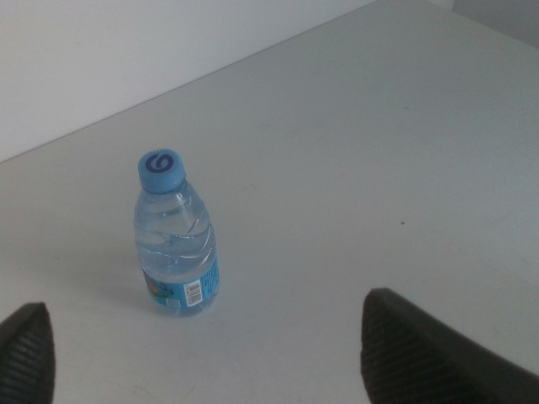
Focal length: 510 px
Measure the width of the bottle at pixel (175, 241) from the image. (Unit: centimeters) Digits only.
5.8
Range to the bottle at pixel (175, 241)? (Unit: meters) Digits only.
0.382
